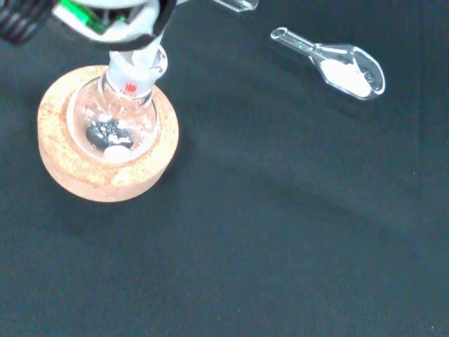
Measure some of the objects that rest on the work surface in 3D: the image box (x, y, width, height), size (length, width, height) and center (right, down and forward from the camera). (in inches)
- clear glass piece: [67, 73, 92, 91], [1.9, 1.3, 2.5], [-2.5, -0.8, 9.6] in

